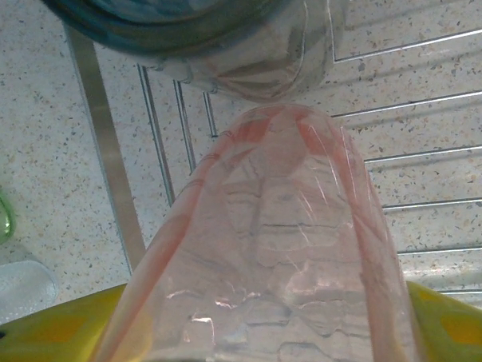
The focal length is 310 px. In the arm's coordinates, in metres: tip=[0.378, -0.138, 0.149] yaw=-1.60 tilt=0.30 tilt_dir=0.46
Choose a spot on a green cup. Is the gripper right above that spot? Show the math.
Green cup: at (8, 224)
Going straight down, the gripper lands at: (288, 197)
Offset right in the picture ~ -0.240 m
Offset up in the picture ~ -0.032 m
Picture right, in the arm's axes = (cos(yaw), sin(yaw)) = (cos(-1.60), sin(-1.60)) = (-0.029, -1.000)
Picture up, in the arm's axes = (-sin(yaw), cos(yaw)) = (1.000, -0.029)
Move = offset right * picture right + offset up * picture up = -0.240 * (-0.029, -1.000) + (-0.032) * (1.000, -0.029) = (-0.025, 0.241) m
Goal = tip + move = (0.378, -0.138) + (-0.025, 0.241) = (0.353, 0.103) m
Distance to move = sqrt((-0.025)**2 + 0.241**2) = 0.242 m
Lined up (within 0.02 m)? 0.242 >= 0.02, so no
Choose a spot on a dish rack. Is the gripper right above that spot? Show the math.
Dish rack: at (417, 86)
Going straight down, the gripper lands at: (288, 197)
Offset right in the picture ~ 0.080 m
Offset up in the picture ~ 0.074 m
Picture right, in the arm's axes = (cos(yaw), sin(yaw)) = (cos(-1.60), sin(-1.60)) = (-0.029, -1.000)
Picture up, in the arm's axes = (-sin(yaw), cos(yaw)) = (1.000, -0.029)
Move = offset right * picture right + offset up * picture up = 0.080 * (-0.029, -1.000) + 0.074 * (1.000, -0.029) = (0.072, -0.082) m
Goal = tip + move = (0.378, -0.138) + (0.072, -0.082) = (0.450, -0.220) m
Distance to move = sqrt(0.072**2 + (-0.082)**2) = 0.109 m
Lined up (within 0.02 m)? 0.109 >= 0.02, so no
